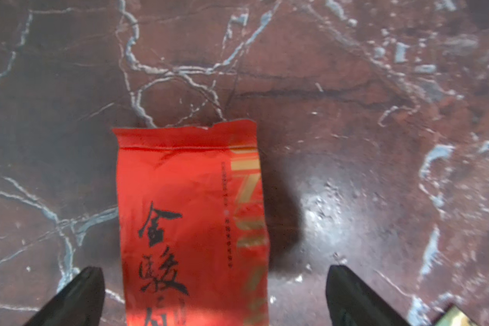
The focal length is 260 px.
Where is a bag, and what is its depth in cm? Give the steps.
Pixel: (195, 239)
Opposite edges: (121, 249), (268, 240)
Span in pixels = √((268 − 121)² + (249 − 240)²) = 147 px
Actual span ≈ 5.6 cm
Distance = focal length × actual span ÷ span in pixels = 260 × 5.6 ÷ 147 = 9.9 cm
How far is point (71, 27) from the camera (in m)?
0.104
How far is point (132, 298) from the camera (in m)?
0.100
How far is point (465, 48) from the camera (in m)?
0.103
